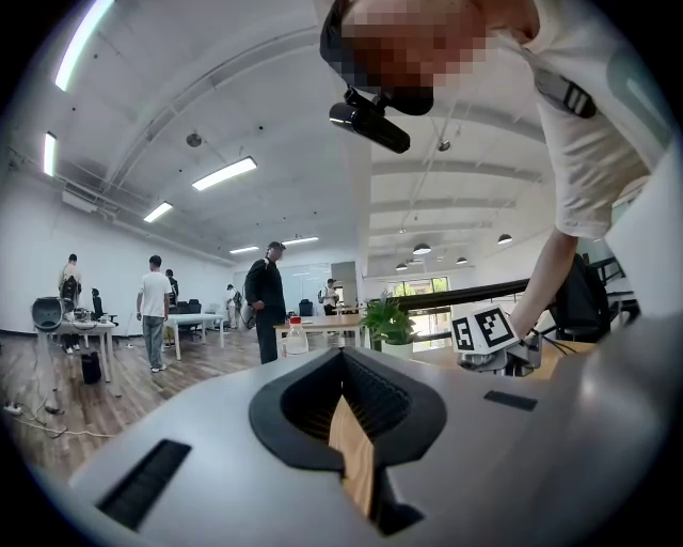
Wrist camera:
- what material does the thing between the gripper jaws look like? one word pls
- Wood
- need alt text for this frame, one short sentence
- Fisheye view from a gripper in a bright white room with several people standing around and tables in the background.
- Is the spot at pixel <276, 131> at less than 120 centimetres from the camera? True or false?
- False
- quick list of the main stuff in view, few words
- people, tables, potted plant, bottle, ceiling lights, black-and-white marker
